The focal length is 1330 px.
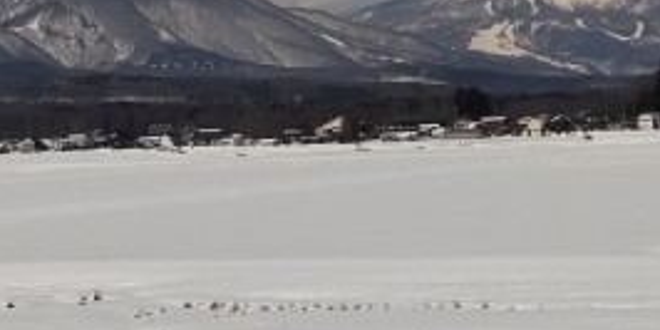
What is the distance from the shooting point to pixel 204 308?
31.8 meters

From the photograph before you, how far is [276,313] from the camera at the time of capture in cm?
2992

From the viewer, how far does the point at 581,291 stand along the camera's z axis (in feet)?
112

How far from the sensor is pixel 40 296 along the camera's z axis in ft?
119

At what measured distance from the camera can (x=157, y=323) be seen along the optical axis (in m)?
28.6

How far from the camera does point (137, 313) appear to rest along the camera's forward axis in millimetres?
30898

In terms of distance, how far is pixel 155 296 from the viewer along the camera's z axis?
3575 centimetres
